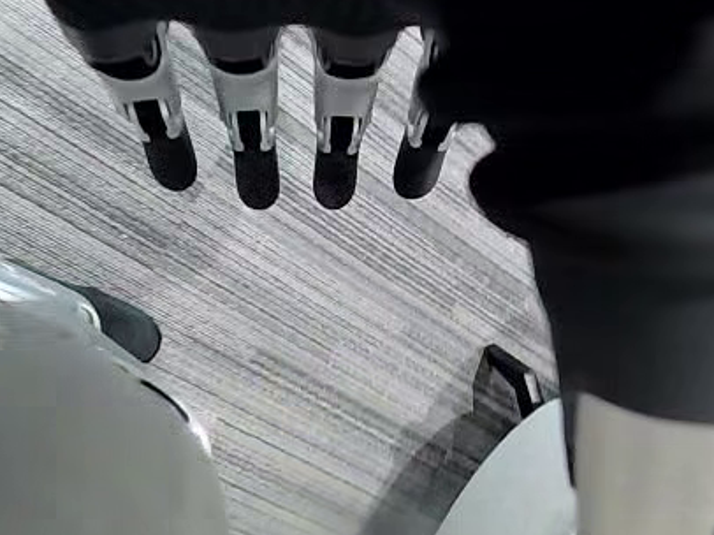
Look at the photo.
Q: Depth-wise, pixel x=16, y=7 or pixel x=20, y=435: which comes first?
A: Pixel x=20, y=435
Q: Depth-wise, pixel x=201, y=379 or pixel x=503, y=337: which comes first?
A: Pixel x=201, y=379
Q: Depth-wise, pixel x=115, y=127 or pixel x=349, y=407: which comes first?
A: Pixel x=115, y=127
